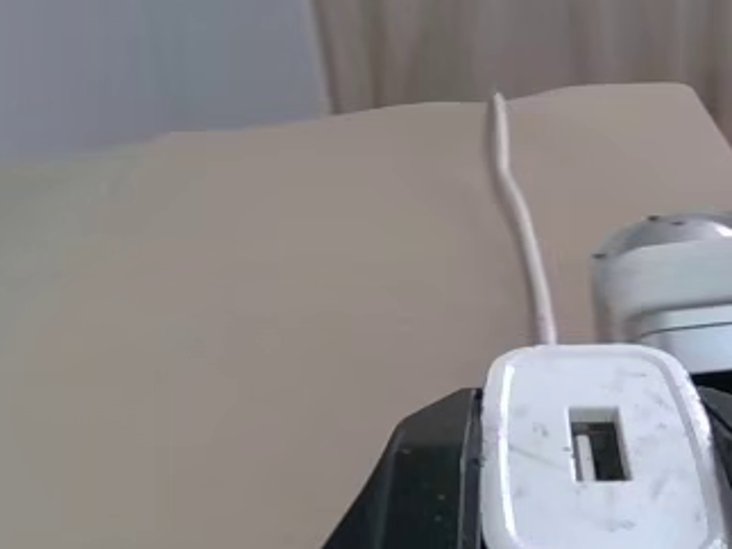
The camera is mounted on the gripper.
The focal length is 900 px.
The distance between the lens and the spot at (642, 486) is 75 millimetres.
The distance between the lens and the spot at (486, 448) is 82 millimetres.
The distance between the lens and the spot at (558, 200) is 507 millimetres.
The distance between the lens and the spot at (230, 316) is 450 millimetres.
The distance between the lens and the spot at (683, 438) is 80 millimetres.
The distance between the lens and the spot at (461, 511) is 73 millimetres.
